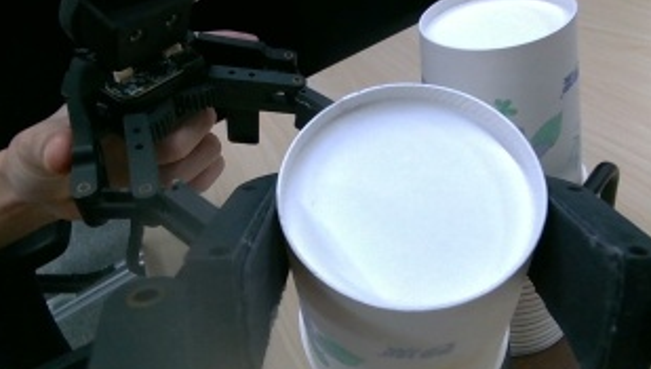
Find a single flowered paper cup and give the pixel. <407, 232>
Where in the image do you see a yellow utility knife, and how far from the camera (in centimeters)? I don't see any yellow utility knife in this image.
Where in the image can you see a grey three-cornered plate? I don't see a grey three-cornered plate.
